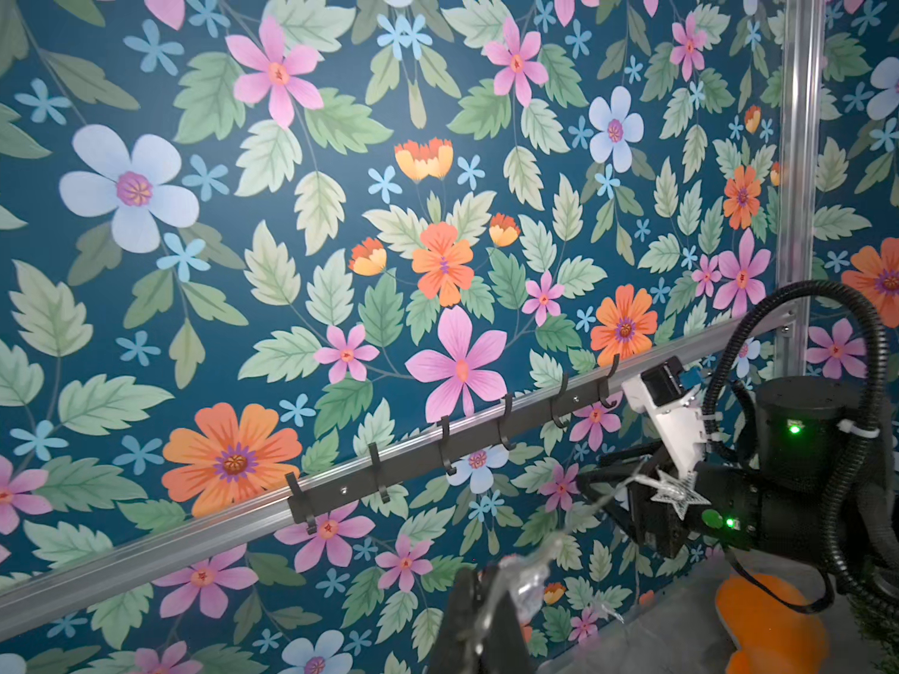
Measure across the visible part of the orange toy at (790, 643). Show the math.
True span ~ 11.9 cm
Edge pixels: (735, 652), (827, 638)
Span in the image = sqrt((827 - 735)**2 + (652 - 638)**2) = 93 px
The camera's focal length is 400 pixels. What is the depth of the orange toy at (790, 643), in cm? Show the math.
Distance = focal length * true span / span in the image = 400 * 11.9 / 93 = 51.2 cm
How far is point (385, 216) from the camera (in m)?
0.41
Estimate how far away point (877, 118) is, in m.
0.54
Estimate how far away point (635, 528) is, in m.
0.34
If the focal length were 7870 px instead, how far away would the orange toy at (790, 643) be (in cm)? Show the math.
Distance = focal length * true span / span in the image = 7870 * 11.9 / 93 = 1007.0 cm
